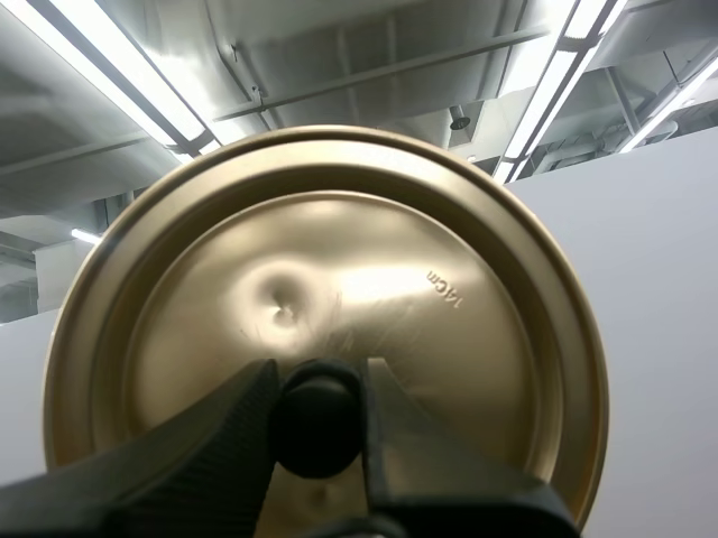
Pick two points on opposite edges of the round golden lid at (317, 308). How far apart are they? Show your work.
True size ≈ 17.3 cm
Edges: (76, 283), (598, 339)
Size in the image = sqrt((598 - 76)^2 + (339 - 283)^2) = 525 px
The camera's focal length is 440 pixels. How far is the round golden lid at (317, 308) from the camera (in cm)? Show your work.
Distance from the camera = focal length * true size / size in the image = 440 * 17.3 / 525 = 14.5 cm
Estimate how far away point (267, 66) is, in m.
2.061
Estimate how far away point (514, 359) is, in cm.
15.0
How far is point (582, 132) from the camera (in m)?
4.390
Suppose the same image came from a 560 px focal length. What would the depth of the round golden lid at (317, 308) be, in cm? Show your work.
Distance from the camera = focal length * true size / size in the image = 560 * 17.3 / 525 = 18.5 cm
